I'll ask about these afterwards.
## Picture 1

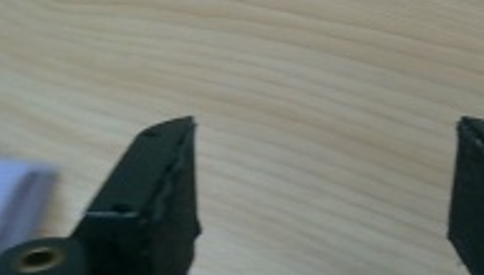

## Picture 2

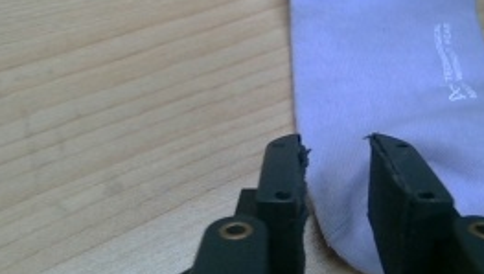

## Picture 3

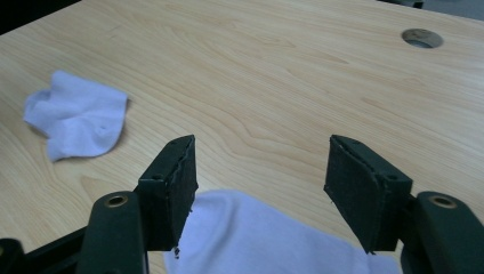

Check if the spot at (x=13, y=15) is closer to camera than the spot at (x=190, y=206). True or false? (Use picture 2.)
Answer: false
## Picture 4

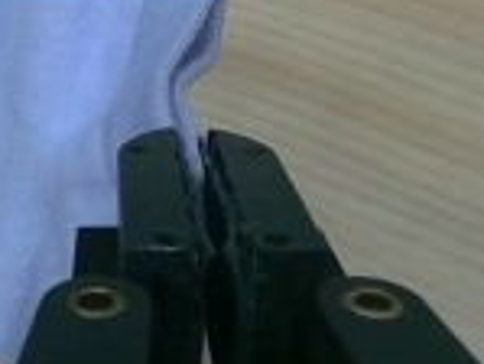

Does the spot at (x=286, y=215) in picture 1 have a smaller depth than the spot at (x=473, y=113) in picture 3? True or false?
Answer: true
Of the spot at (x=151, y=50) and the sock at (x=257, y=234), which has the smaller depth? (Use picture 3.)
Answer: the sock at (x=257, y=234)
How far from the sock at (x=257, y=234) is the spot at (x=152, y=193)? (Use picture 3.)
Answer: approx. 12.7 centimetres
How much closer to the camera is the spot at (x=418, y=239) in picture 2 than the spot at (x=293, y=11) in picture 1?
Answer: 12.6 centimetres
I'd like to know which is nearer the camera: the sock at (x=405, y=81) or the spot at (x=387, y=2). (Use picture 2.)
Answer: the sock at (x=405, y=81)
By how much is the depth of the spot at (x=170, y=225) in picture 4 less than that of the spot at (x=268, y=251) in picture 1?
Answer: 6.1 centimetres
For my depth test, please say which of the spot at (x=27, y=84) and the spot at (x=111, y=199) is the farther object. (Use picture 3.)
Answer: the spot at (x=27, y=84)
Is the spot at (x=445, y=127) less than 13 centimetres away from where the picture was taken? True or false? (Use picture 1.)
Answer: false
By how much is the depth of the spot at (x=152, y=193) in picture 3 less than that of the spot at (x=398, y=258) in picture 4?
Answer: 9.9 centimetres
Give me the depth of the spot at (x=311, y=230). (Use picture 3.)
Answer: approx. 17.8 centimetres
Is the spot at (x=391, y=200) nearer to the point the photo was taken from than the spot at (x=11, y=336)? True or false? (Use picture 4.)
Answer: false
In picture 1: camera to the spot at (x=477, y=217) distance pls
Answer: approx. 8.9 centimetres
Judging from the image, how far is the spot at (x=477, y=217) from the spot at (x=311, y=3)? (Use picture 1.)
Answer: approx. 12.5 centimetres
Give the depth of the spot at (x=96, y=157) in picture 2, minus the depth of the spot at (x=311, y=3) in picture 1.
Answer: -5.9 centimetres
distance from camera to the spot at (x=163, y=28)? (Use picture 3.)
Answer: approx. 38.0 centimetres
